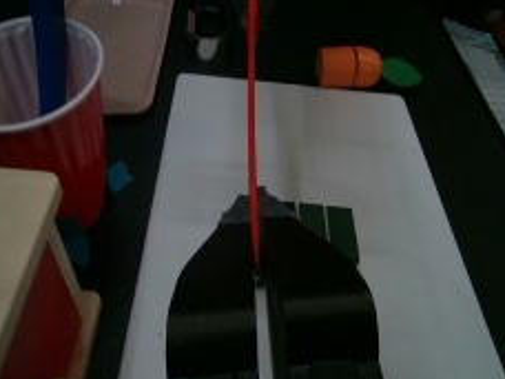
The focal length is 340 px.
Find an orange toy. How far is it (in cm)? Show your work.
Position in the image: (351, 65)
Endpoints: (317, 66), (382, 66)
Span in pixels = 382 − 317 = 65 px
Physical span ≈ 8.0 cm
Distance from the camera = focal length × physical span ÷ span in pixels = 340 × 8.0 ÷ 65 = 41.8 cm
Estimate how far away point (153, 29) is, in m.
0.474
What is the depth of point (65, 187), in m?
0.243
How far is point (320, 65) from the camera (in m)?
0.419
